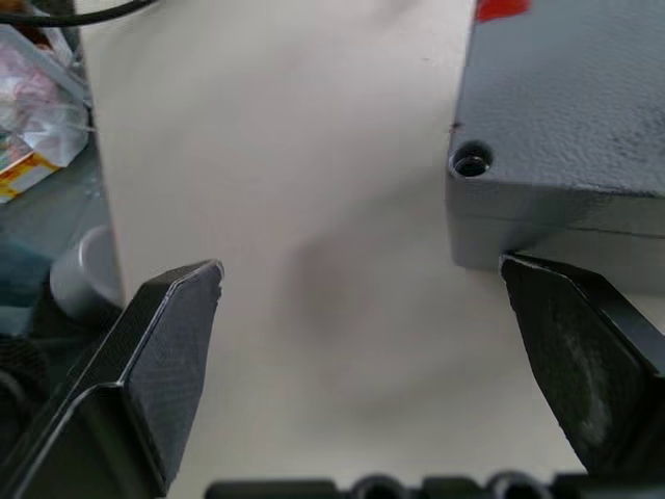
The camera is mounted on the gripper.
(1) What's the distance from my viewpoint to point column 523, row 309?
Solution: 9.1 centimeters.
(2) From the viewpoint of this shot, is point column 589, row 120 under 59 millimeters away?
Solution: No.
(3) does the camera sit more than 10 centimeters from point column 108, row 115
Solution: Yes.
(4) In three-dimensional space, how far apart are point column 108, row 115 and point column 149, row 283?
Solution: 16.9 centimeters.
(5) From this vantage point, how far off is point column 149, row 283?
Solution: 7.9 centimeters.
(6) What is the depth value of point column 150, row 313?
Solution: 6.9 centimeters.
